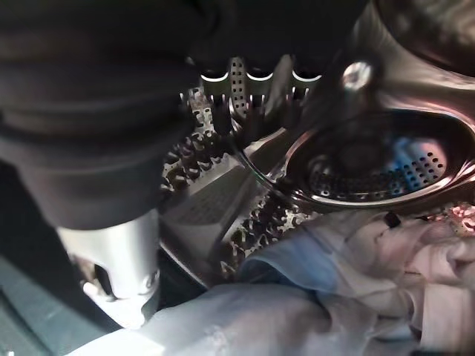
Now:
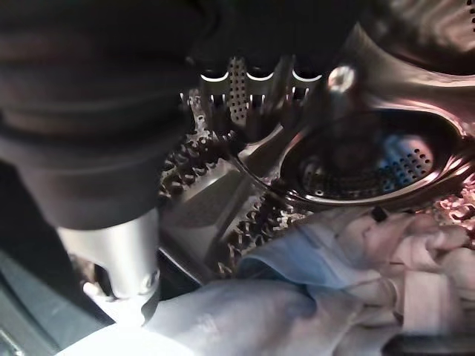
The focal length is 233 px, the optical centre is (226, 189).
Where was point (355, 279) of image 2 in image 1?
[368, 288]
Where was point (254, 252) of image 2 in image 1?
[260, 254]
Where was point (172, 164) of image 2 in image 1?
[177, 157]
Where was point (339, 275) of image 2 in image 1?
[351, 283]
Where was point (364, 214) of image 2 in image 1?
[376, 219]
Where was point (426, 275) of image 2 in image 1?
[447, 289]
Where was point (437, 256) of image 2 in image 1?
[456, 267]
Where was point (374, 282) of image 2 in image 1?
[388, 292]
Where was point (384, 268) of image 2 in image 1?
[398, 277]
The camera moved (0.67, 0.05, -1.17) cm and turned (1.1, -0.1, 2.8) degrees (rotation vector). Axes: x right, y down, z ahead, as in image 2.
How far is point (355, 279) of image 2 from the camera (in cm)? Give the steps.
In image 1: (368, 288)
Lens distortion: small
Corrected for the turn = (368, 288) rotated by (-1.1, 0.1, -2.8) degrees = (375, 286)
Shift in x = 375 - 355 = 20 px
Pixels from centre = 375 - 226 = 149 px
Depth = (focal length * move right - pixels from centre * move ahead) / shift = (233 * 0.67 - 149 * (-1.17)) / 20 = (156.11 - (-174.33)) / 20 = 330.44 / 20 = 16.5 cm
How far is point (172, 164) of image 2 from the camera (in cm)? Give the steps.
In image 1: (177, 157)
Lens distortion: small
Corrected for the turn = (177, 157) rotated by (-1.1, 0.1, -2.8) degrees = (176, 164)
Shift in x = 176 - 172 = 4 px, too small to triangulate
Estimated depth: about 35.2 cm
